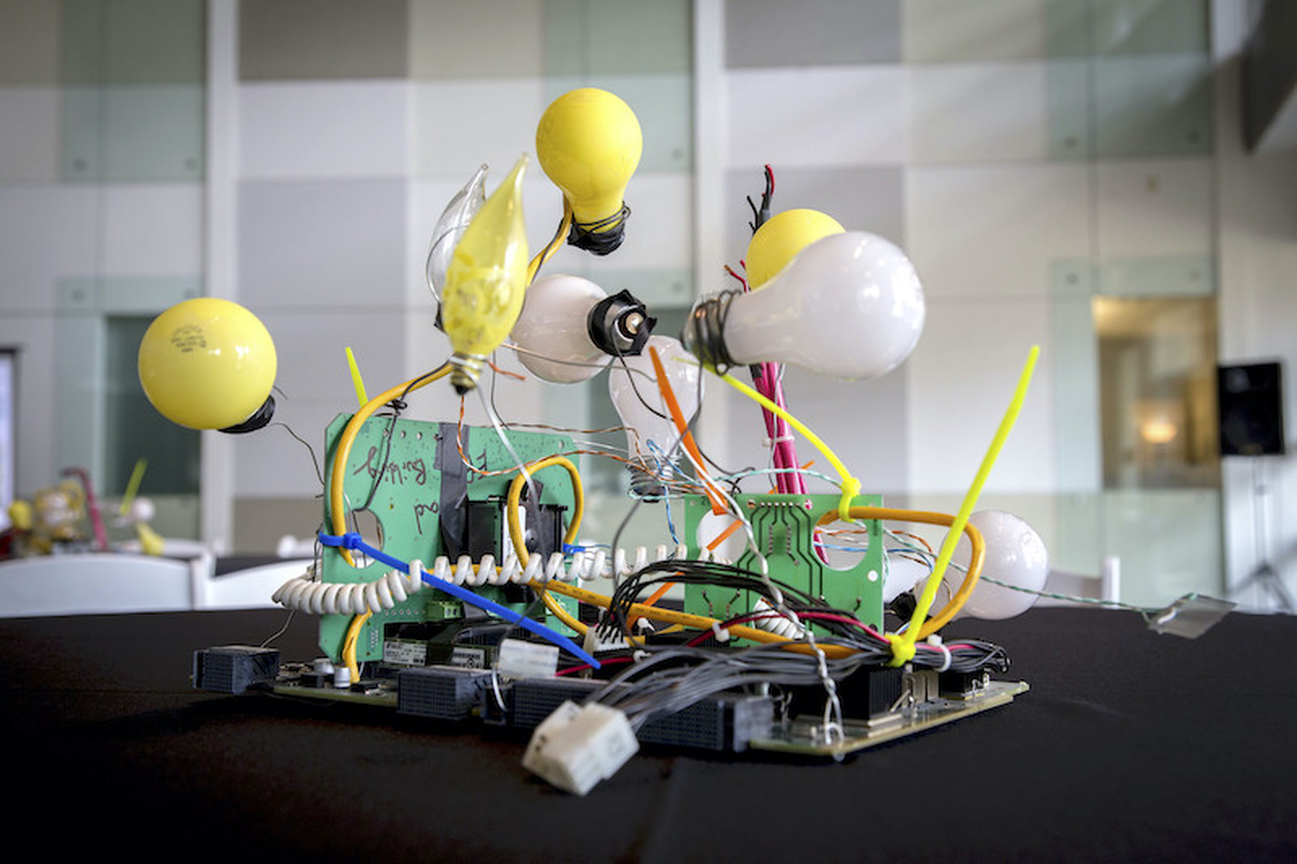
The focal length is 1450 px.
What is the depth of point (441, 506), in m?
0.738
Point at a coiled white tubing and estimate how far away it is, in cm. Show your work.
Location: (461, 576)
Edge pixels: (271, 595), (719, 556)
Size in pixels = sqrt((719 - 271)^2 + (595 - 556)^2) = 450 px
Real size ≈ 21.1 cm
Depth = focal length * real size / size in pixels = 1450 * 21.1 / 450 = 68.0 cm
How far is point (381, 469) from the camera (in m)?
0.708
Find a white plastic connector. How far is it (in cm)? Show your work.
Location: (581, 746)
Edge pixels: (522, 764), (633, 730)
Size in pixels = sqrt((633 - 522)^2 + (764 - 730)^2) = 116 px
Real size ≈ 4.2 cm
Depth = focal length * real size / size in pixels = 1450 * 4.2 / 116 = 52.5 cm
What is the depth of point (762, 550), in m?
0.679
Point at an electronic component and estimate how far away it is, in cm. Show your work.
Location: (234, 668)
Edge pixels: (193, 673), (278, 663)
Size in pixels = sqrt((278 - 193)^2 + (673 - 663)^2) = 86 px
Real size ≈ 4.0 cm
Depth = focal length * real size / size in pixels = 1450 * 4.0 / 86 = 67.4 cm
